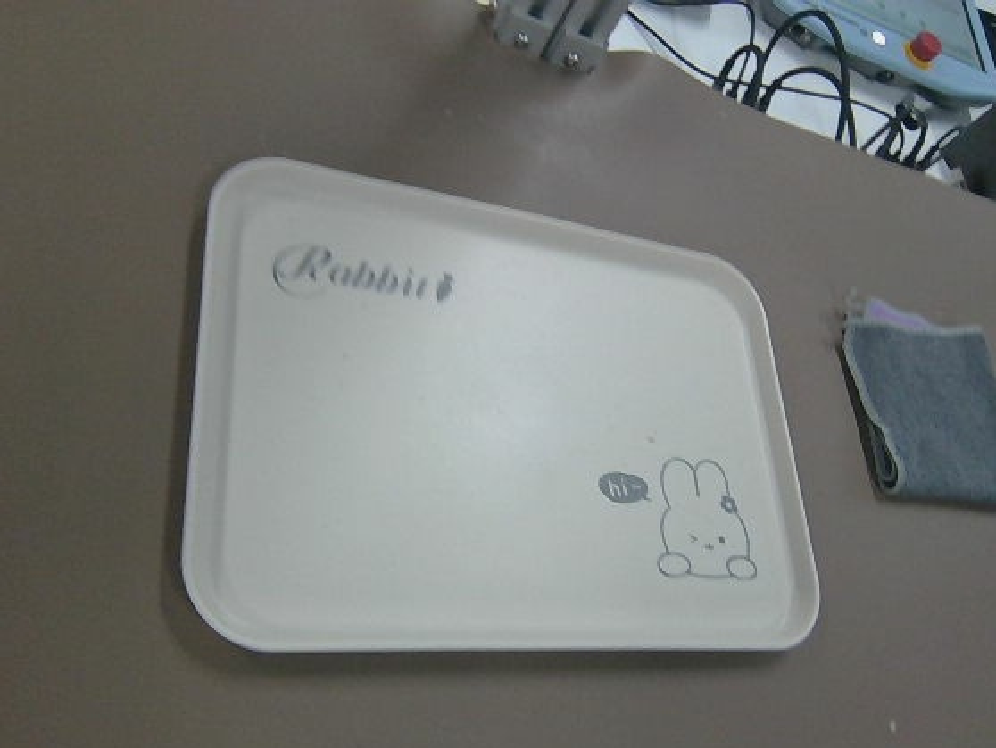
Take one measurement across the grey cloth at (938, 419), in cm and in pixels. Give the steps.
Physical size: about 11.8 cm
Edges: (916, 328), (959, 503)
Size in pixels = sqrt((959 - 916)^2 + (503 - 328)^2) = 180 px
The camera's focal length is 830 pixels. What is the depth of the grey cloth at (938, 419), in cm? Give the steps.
Distance = focal length * physical size / size in pixels = 830 * 11.8 / 180 = 54.4 cm
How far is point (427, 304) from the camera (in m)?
0.41
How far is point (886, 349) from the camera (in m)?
0.52
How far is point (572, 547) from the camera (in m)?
0.39
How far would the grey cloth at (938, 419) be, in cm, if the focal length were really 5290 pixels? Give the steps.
Distance = focal length * physical size / size in pixels = 5290 * 11.8 / 180 = 346.8 cm
